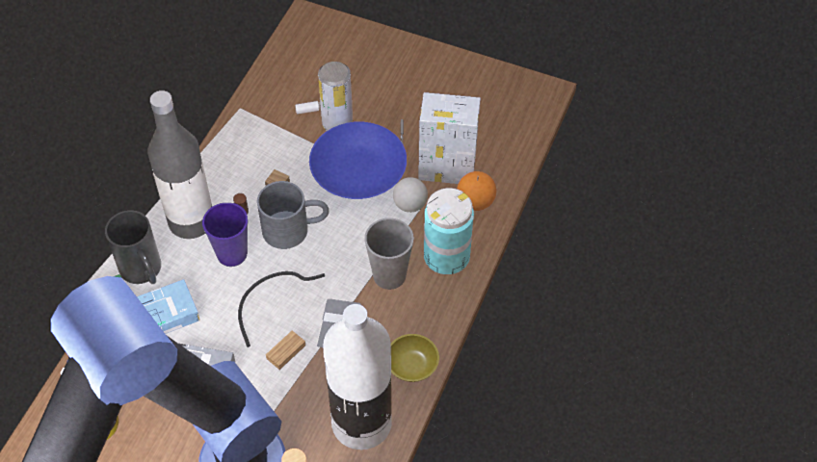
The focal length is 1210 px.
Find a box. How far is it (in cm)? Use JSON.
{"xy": [171, 306], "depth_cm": 184.3}
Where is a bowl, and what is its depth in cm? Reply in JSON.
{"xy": [413, 357], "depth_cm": 182.7}
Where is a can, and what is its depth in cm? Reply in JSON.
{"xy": [335, 94], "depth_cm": 198.3}
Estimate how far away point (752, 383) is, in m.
2.50
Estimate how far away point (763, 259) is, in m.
2.67
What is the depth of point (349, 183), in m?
2.01
